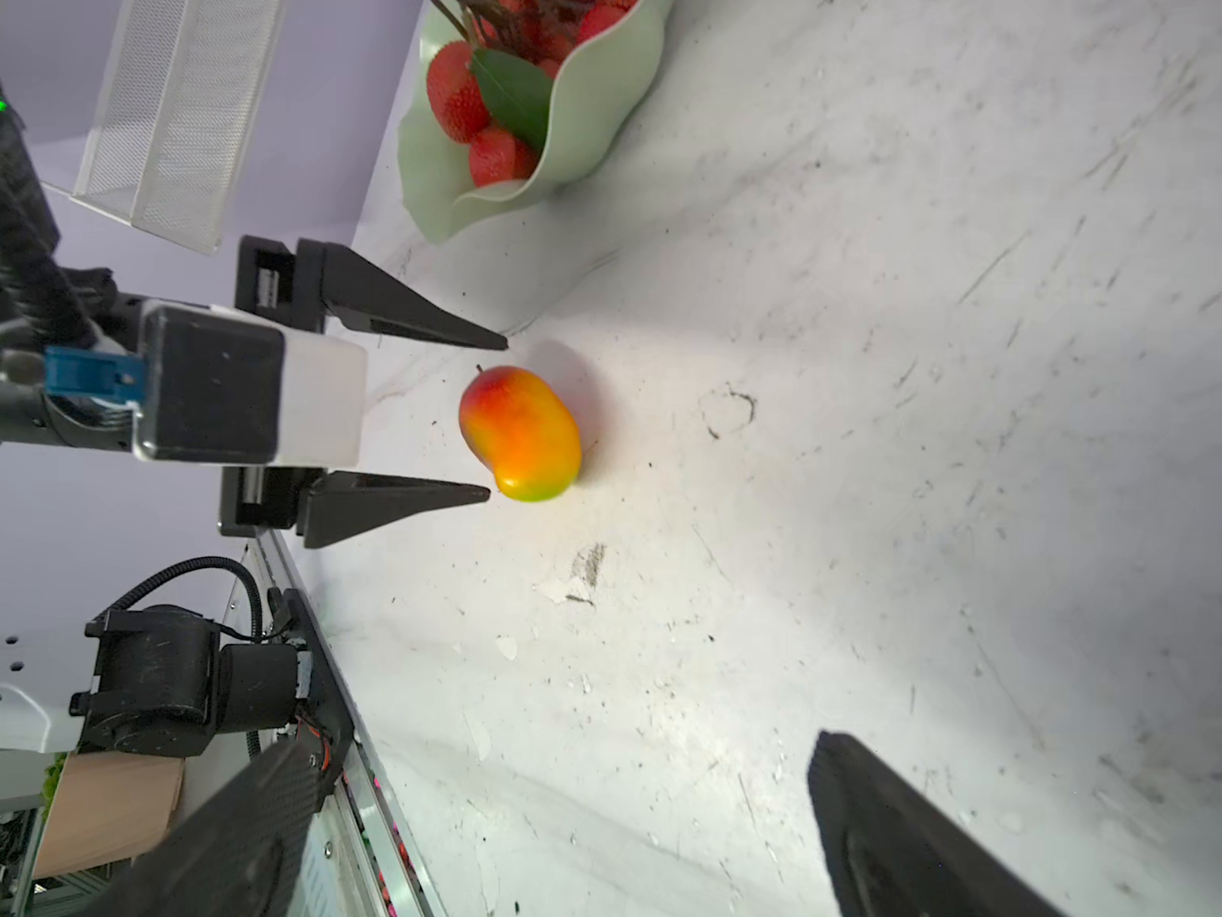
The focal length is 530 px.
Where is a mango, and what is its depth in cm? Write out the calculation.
Pixel: (519, 426)
Opposite edges: (480, 373), (562, 491)
Apparent size = sqrt((562 - 480)^2 + (491 - 373)^2) = 144 px
Physical size: about 6.3 cm
Depth = focal length * physical size / apparent size = 530 * 6.3 / 144 = 23.2 cm
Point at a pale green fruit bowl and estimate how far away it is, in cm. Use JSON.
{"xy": [608, 70], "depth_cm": 22.5}
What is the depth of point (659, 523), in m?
0.218
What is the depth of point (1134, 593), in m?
0.119
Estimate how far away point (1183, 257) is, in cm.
12.3
